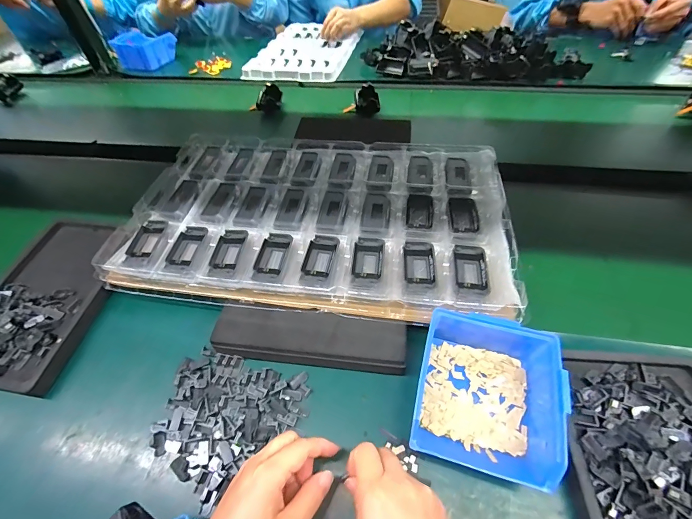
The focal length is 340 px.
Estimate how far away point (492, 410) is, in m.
0.297
